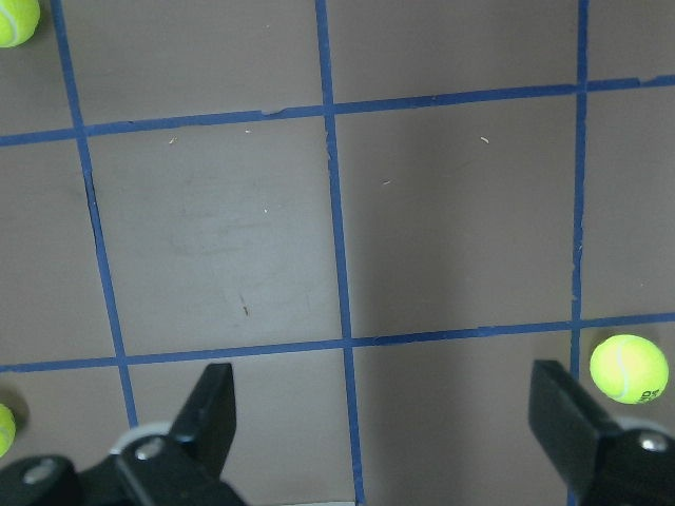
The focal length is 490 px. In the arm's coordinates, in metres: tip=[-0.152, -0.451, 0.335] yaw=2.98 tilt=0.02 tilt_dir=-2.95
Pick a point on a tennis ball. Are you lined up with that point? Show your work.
Tennis ball: at (629, 368)
Going straight down, the gripper lands at: (357, 223)
Offset right in the image ≈ 0.253 m
Offset up in the image ≈ -0.136 m
Image right, in the arm's axes = (cos(yaw), sin(yaw)) = (cos(2.98), sin(2.98)) = (-0.987, 0.161)
Image up, in the arm's axes = (-sin(yaw), cos(yaw)) = (-0.161, -0.987)
Move = offset right × image right + offset up × image up = 0.253 × (-0.987, 0.161) + (-0.136) × (-0.161, -0.987) = (-0.228, 0.175) m
Target = tip + move = (-0.152, -0.451) + (-0.228, 0.175) = (-0.380, -0.276) m
Distance to move = √((-0.228)² + 0.175²) = 0.287 m
Lined up (within 0.02 m)? 0.287 ≥ 0.02, so no
